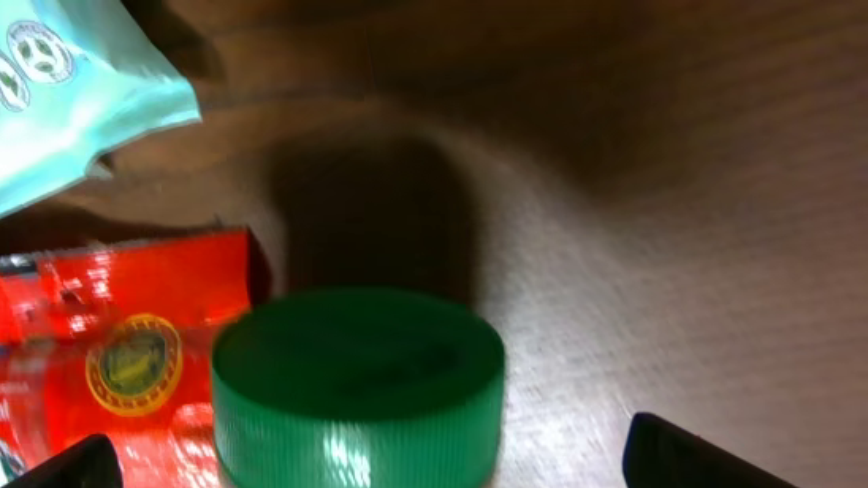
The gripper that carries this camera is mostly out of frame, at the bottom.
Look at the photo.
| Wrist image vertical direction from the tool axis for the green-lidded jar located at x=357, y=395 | Up. |
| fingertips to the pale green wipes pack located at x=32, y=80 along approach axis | 5.4 cm. |
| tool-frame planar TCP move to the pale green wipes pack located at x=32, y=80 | 7.6 cm left / 6.5 cm up. |
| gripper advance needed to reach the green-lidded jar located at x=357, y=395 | 0.5 cm. |
